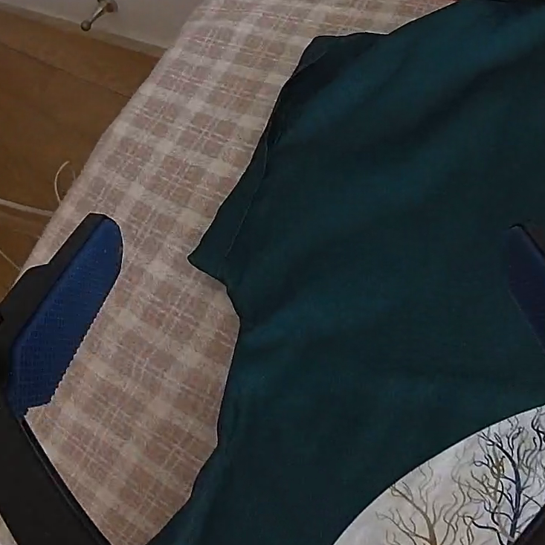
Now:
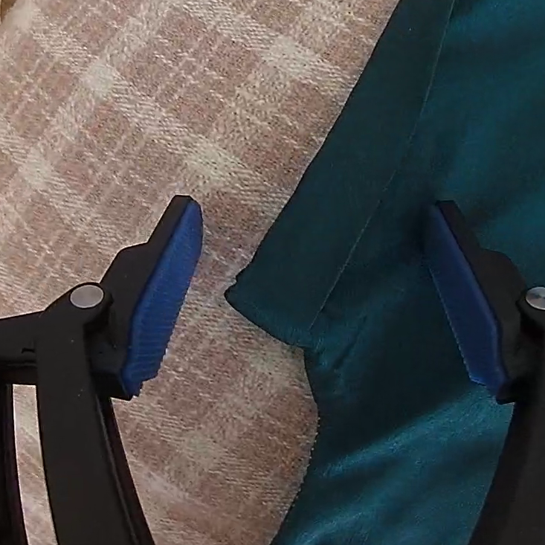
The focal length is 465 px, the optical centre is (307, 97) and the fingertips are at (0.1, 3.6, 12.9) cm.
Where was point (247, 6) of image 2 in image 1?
[199, 147]
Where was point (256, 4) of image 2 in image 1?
[203, 146]
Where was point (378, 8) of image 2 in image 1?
[255, 138]
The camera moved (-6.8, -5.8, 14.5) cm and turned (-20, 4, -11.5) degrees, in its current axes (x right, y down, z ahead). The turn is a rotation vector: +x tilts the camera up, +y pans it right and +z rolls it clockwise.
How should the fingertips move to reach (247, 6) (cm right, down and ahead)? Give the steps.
In image 1: (199, 147)
Lens distortion: small
With the camera's turn undone = (199, 147) rotated by (20, -4, 11.5) degrees = (169, -45)
Parallax in x = 169 - 247 = -78 px
Pixels from centre = 169 - 307 = -138 px
Depth = (focal length × move right - pixels from centre × move ahead) / parallax = (465 × (-6.8) - (-138) × 14.5) / (-78) = (-3162 - (-2001)) / (-78) = -1161 / (-78) = 14.9 cm
Right of the camera = (x - centre x) × depth / focal length = (247 - 307) × 14.9 / 465 = -1.9 cm
Down from the camera = (y - centre y) × depth / focal length = (6 - 97) × 14.9 / 465 = -2.9 cm
Offset = (right, down, depth) - fingertips = (-1.9, -2.9, 14.9) - (0.1, 3.6, 12.9) = (-2.0, -6.5, 2.0) cm
If I closed now, would that point be between the fingertips? no
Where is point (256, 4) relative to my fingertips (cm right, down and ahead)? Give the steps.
In image 1: (203, 146)
Lens distortion: small
With the camera's turn undone = (203, 146) rotated by (20, -4, 11.5) degrees = (173, -45)
Parallax in x = 173 - 256 = -83 px
Pixels from centre = 173 - 307 = -134 px
Depth = (focal length × move right - pixels from centre × move ahead) / parallax = (465 × (-6.8) - (-134) × 14.5) / (-83) = (-3162 - (-1943)) / (-83) = -1219 / (-83) = 14.7 cm
Right of the camera = (x - centre x) × depth / focal length = (256 - 307) × 14.7 / 465 = -1.6 cm
Down from the camera = (y - centre y) × depth / focal length = (4 - 97) × 14.7 / 465 = -2.9 cm
Offset = (right, down, depth) - fingertips = (-1.6, -2.9, 14.7) - (0.1, 3.6, 12.9) = (-1.7, -6.5, 1.8) cm
If I closed now, would that point be between the fingertips? no
